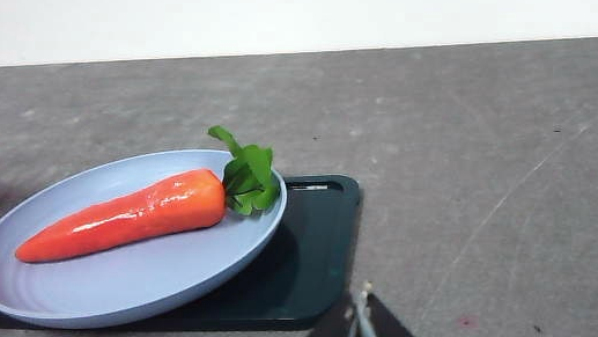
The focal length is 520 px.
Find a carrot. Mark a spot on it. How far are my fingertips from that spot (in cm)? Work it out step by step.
Where the fingertips would meet: pixel (362, 331), depth ≈ 12.3 cm
Carrot: pixel (127, 215), depth ≈ 34.7 cm
Forward = object depth − fingertip depth = 34.7 − 12.3 = 22.4 cm
Right of the fingertips ≈ -15.4 cm
Down from the fingertips ≈ -2.3 cm
Total distance = √(forward² + right² + down²) = √(22.4² + (-15.4)² + (-2.3)²) = 27.3 cm
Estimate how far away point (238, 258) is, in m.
0.299
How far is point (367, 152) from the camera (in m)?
0.474
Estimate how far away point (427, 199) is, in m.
0.400
